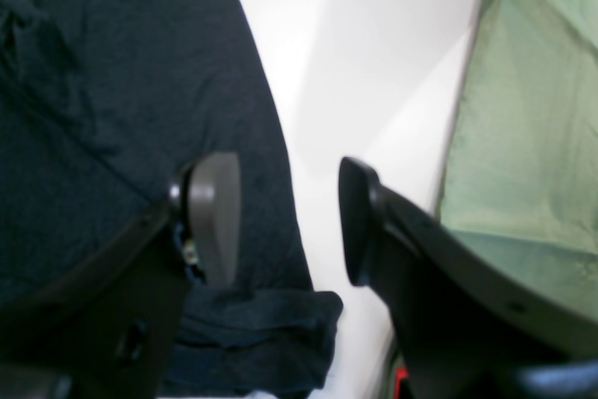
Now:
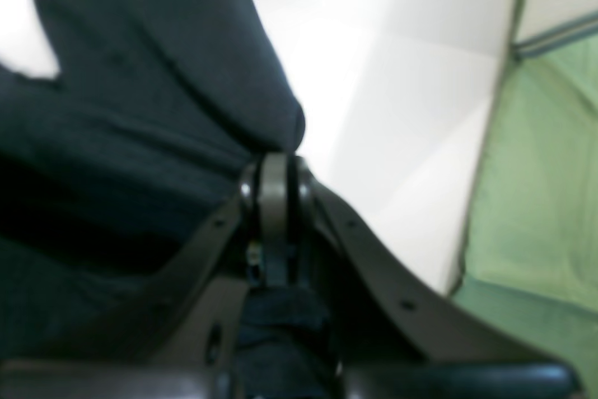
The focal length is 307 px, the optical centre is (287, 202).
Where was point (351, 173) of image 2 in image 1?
[312, 131]
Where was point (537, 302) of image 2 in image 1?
[515, 246]
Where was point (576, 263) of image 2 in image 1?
[557, 204]
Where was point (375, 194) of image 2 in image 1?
[341, 151]
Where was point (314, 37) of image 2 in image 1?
out of view
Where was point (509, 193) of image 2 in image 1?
[487, 137]
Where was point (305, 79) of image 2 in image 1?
[250, 28]
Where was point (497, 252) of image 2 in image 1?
[474, 200]
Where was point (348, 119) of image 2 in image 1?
[304, 71]
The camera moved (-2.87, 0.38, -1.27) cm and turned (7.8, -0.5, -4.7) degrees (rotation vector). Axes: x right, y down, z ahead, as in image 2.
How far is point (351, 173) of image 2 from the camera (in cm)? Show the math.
Same point in image 1: (312, 131)
Lens distortion: small
Without the rotation = (312, 131) rotated by (-7.8, 0.5, 4.7) degrees = (318, 176)
Disparity in x = 318 - 351 = -33 px
Pixels from centre = 318 - 287 = 31 px
Depth = (focal length * move right - pixels from centre * move ahead) / disparity = (307 * (-2.87) - 31 * (-1.27)) / (-33) = (-881.09 - (-39.37)) / (-33) = -841.72 / (-33) = 25.5 cm
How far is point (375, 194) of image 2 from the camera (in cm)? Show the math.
Same point in image 1: (341, 151)
Lens distortion: small
Without the rotation = (341, 151) rotated by (-7.8, 0.5, 4.7) degrees = (345, 198)
Disparity in x = 345 - 375 = -30 px
Pixels from centre = 345 - 287 = 58 px
Depth = (focal length * move right - pixels from centre * move ahead) / disparity = (307 * (-2.87) - 58 * (-1.27)) / (-30) = (-881.09 - (-73.66)) / (-30) = -807.43 / (-30) = 26.9 cm
